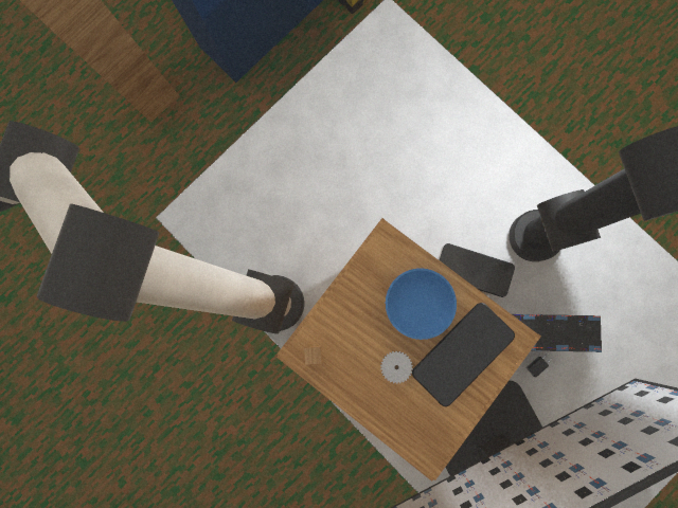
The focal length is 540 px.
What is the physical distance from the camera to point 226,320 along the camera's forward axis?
6.591 ft

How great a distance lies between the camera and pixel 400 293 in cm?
75.5

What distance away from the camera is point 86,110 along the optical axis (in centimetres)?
212.7

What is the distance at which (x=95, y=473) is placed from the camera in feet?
6.440

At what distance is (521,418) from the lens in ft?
3.712

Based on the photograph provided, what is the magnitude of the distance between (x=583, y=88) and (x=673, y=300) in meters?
1.181

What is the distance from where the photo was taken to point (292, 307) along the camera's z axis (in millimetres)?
1152

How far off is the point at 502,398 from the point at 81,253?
2.982 feet

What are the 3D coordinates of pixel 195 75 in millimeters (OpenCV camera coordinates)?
(-566, -704, 2126)

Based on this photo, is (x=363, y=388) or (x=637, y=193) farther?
(x=363, y=388)

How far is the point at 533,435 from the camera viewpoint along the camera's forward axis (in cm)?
100.3

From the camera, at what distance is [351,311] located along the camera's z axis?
29.94 inches

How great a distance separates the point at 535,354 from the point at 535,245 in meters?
0.237

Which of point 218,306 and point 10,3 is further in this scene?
point 10,3

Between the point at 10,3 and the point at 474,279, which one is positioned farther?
the point at 10,3

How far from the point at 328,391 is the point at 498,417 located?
0.542 meters

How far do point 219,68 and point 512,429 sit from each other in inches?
67.00

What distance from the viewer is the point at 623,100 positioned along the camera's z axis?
2.047m

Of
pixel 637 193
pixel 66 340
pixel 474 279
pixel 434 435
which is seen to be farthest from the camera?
pixel 66 340

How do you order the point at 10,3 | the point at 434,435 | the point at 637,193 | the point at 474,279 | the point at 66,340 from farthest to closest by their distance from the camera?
the point at 10,3
the point at 66,340
the point at 474,279
the point at 434,435
the point at 637,193

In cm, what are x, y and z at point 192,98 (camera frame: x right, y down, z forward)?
(-57.6, -60.9, 211.5)

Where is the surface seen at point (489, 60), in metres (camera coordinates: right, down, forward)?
(0.584, -0.748, 2.085)

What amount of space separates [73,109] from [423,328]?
1.931 metres
